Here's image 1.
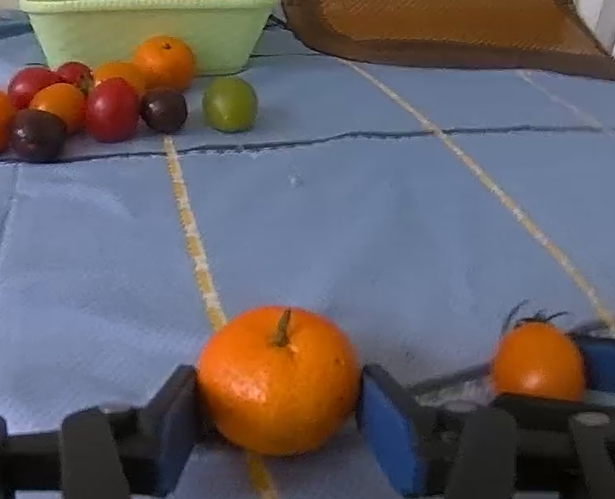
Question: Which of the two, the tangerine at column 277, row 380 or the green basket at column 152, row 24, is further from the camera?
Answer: The green basket.

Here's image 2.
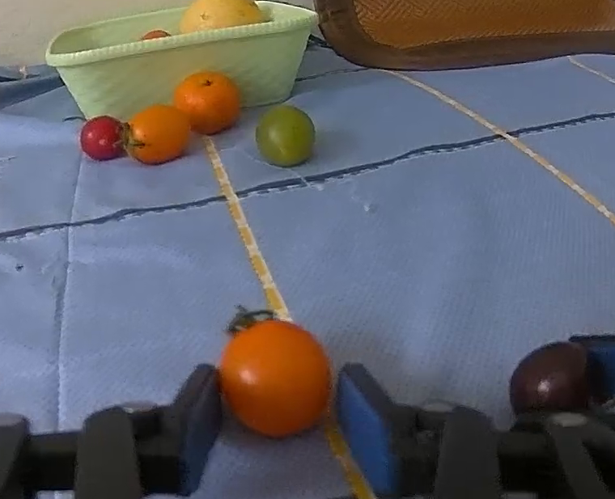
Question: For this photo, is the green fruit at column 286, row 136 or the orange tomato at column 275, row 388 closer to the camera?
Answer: The orange tomato.

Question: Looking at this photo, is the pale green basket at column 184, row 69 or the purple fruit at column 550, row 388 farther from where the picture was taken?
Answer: The pale green basket.

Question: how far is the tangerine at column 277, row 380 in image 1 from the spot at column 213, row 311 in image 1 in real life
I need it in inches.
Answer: 2.5 inches.

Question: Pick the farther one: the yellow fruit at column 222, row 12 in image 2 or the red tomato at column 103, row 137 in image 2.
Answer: The yellow fruit.

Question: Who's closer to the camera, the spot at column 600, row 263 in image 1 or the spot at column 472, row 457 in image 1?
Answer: The spot at column 472, row 457 in image 1.

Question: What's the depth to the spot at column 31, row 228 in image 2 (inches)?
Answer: 9.6 inches.

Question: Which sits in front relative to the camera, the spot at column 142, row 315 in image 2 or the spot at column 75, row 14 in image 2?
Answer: The spot at column 142, row 315 in image 2.

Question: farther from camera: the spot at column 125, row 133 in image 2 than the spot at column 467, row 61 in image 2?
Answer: No.

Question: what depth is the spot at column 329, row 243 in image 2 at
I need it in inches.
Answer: 8.9 inches.

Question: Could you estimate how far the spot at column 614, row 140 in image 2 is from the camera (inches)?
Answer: 12.0 inches.

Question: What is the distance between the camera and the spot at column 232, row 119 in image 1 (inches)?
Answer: 11.4 inches.

